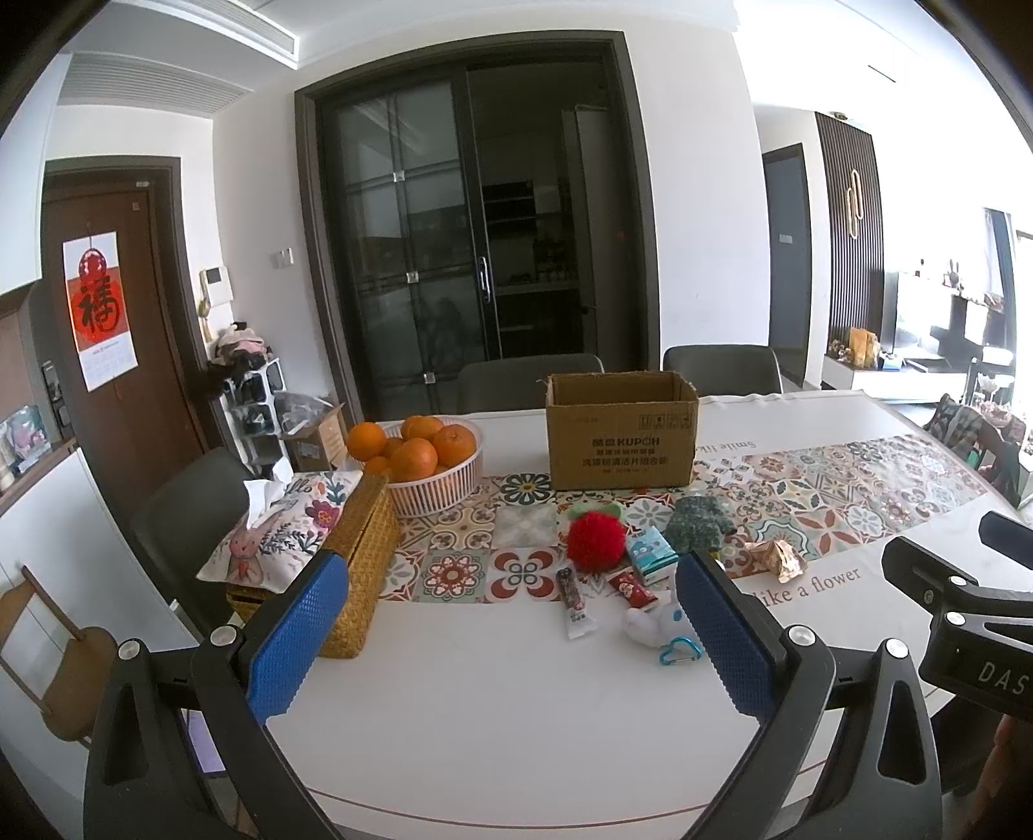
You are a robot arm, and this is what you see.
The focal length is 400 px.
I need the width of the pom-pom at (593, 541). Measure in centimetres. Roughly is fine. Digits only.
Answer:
7
